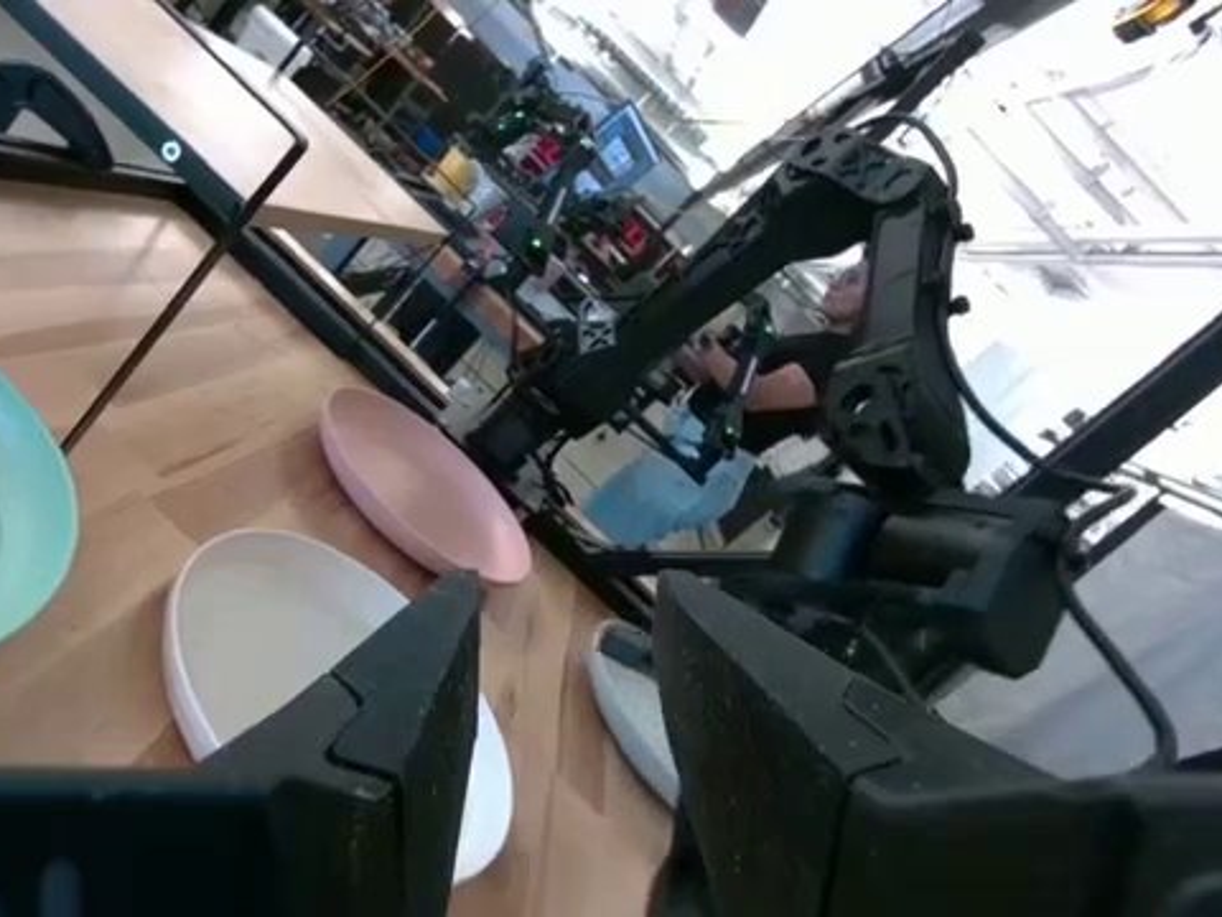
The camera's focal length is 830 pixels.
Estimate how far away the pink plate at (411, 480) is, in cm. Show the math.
Physical size ≈ 19.0 cm
Edge pixels: (328, 400), (510, 582)
Size in the image = √((510 - 328)² + (582 - 400)²) = 257 px
Distance from the camera = focal length × physical size / size in the image = 830 × 19.0 / 257 = 61.4 cm
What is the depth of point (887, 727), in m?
0.066
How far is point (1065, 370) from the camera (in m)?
3.669
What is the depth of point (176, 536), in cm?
39.2
